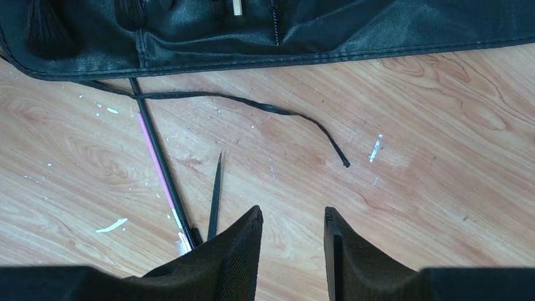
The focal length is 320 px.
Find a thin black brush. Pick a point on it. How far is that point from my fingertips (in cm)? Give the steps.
Where the fingertips would meet: pixel (293, 214), depth ≈ 14.9 cm
Thin black brush: pixel (132, 23), depth ≈ 23.3 cm
Forward = object depth - fingertip depth = 23.3 - 14.9 = 8.4 cm
Right of the fingertips ≈ -12.4 cm
Down from the fingertips ≈ -13.2 cm
Distance = √(forward² + right² + down²) = √(8.4² + (-12.4)² + (-13.2)²) = 20.0 cm
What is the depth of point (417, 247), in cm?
29.4
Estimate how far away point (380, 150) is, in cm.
26.6
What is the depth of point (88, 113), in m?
0.26
